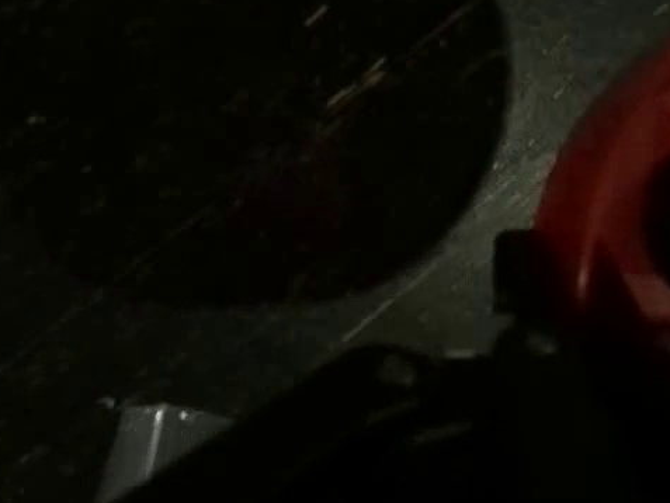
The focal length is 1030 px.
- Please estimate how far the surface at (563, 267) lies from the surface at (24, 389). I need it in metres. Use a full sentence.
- The direct distance between the surface at (563, 267) and the surface at (24, 389) works out to 0.152 metres.
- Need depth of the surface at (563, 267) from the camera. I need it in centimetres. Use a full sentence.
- From the lens, the surface at (563, 267) is about 15.0 centimetres away.
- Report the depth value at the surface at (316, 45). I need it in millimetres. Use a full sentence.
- Seen from the camera, the surface at (316, 45) lies at a depth of 252 millimetres.
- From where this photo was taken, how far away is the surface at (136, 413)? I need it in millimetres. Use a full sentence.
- From the viewpoint of this photo, the surface at (136, 413) is 260 millimetres away.
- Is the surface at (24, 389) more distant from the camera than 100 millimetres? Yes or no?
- yes
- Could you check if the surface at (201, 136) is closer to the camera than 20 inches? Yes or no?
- yes
